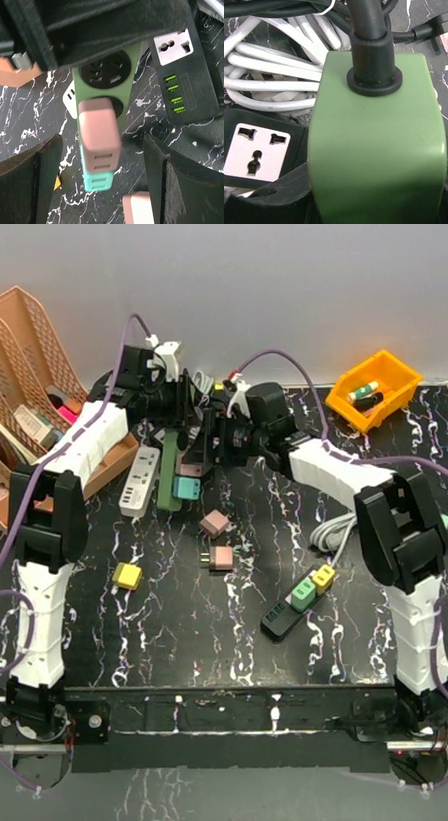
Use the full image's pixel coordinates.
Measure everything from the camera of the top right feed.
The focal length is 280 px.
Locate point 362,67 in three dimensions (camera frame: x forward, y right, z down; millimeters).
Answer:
(83, 8, -13)

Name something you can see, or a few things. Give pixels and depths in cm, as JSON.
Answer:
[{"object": "green power strip", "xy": [377, 138], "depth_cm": 7.5}]

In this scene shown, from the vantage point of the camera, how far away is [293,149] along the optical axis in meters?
0.202

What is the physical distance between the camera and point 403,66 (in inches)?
3.71

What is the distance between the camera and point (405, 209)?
83 millimetres

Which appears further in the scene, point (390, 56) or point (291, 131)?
point (291, 131)

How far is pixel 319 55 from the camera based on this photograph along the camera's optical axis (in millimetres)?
208

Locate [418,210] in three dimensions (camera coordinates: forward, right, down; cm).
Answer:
(8.3, 2.5, 3.0)

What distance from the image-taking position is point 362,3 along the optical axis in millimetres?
72

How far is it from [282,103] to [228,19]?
0.081m

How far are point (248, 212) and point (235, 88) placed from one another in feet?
0.521

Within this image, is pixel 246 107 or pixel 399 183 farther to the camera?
pixel 246 107

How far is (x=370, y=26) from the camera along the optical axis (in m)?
0.075

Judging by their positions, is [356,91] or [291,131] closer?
[356,91]

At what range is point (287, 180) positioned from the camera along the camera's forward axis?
0.287 ft

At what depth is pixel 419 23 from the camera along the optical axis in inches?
10.25

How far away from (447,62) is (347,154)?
229mm
